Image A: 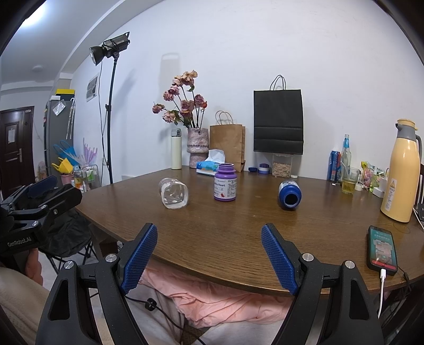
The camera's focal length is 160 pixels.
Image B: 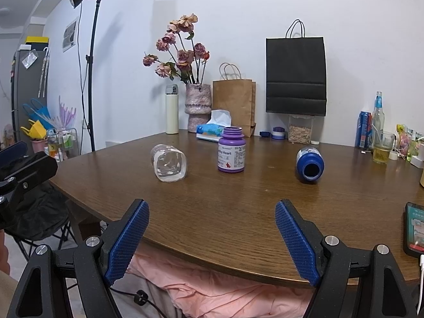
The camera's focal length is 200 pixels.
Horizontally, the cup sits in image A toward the right.
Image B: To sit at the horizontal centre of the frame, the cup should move left.
